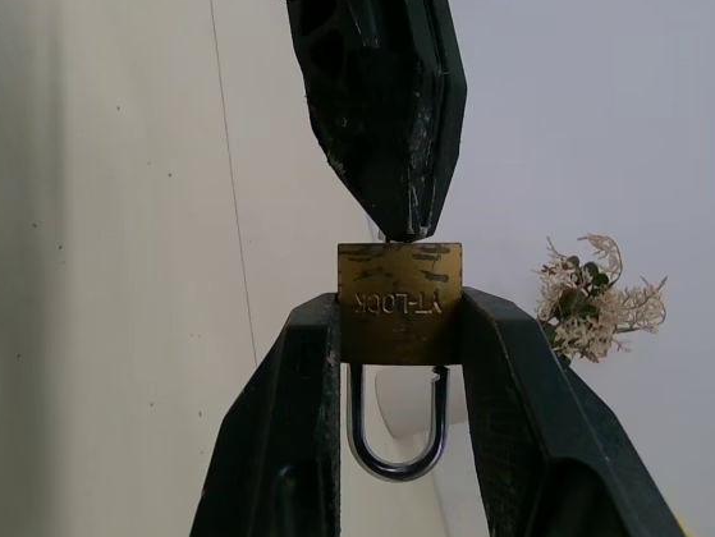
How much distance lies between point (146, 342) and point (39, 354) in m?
0.05

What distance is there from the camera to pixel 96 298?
200mm

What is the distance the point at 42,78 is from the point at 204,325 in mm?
135

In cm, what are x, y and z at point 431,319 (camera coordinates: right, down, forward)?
(1.4, 1.0, 9.8)

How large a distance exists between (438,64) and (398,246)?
0.111ft

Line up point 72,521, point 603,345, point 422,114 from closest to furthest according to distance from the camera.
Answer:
point 422,114 < point 72,521 < point 603,345

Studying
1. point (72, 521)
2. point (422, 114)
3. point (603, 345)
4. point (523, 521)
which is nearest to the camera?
point (523, 521)

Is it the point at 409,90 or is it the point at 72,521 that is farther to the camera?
the point at 72,521

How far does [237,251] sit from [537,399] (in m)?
0.28

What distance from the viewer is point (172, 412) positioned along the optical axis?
21.9 cm

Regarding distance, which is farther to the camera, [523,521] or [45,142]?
[45,142]

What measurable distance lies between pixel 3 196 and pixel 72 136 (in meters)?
0.05

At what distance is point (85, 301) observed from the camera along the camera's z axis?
0.19 metres

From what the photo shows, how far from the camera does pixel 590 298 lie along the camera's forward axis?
602mm

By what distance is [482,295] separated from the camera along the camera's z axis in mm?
96

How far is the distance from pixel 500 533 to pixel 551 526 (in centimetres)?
1.1

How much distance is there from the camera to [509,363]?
0.231 feet

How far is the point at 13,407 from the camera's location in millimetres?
154

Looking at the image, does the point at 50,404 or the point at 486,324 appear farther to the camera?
the point at 50,404

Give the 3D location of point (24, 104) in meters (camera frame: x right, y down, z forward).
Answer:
(-0.134, -0.066, 0.197)

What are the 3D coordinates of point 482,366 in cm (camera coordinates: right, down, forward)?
(2.0, 1.6, 8.2)

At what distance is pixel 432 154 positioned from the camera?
0.307ft

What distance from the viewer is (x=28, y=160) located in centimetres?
19.0
